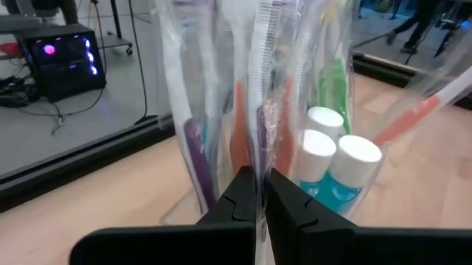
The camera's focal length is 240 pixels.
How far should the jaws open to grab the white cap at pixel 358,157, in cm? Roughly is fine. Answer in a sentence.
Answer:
From the image, the width of the white cap at pixel 358,157 is estimated at 2 cm.
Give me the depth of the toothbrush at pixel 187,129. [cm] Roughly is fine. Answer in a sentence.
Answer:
The toothbrush at pixel 187,129 is at a depth of 9 cm.
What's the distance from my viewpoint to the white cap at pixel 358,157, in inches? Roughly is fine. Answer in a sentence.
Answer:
From the lens, the white cap at pixel 358,157 is about 5 in away.
